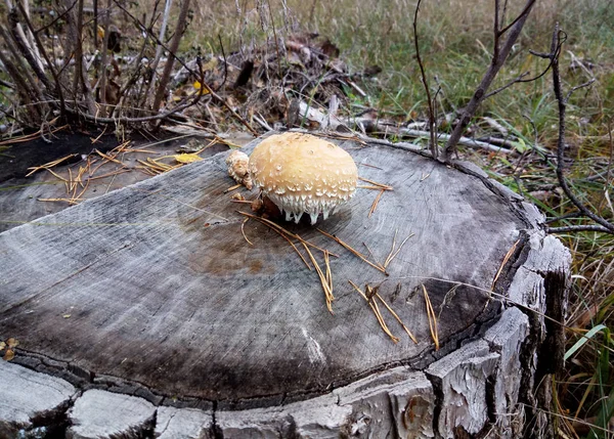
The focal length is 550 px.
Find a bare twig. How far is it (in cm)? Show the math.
Position in the image: (578, 228)
Opposite edges: (546, 229), (611, 230)
Size in the image = sqrt((611 - 546)^2 + (230 - 229)^2) = 65 px
Real size: about 5.6 cm
Distance = focal length * real size / size in the image = 550 * 5.6 / 65 = 47.4 cm
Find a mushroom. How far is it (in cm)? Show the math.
Position in the image: (303, 174)
Opposite edges: (250, 158), (355, 190)
Size in the image = sqrt((355 - 250)^2 + (190 - 158)^2) = 110 px
Real size: about 8.7 cm
Distance = focal length * real size / size in the image = 550 * 8.7 / 110 = 43.5 cm
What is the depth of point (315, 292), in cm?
38.4
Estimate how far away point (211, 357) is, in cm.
33.5
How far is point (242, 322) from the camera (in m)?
0.357
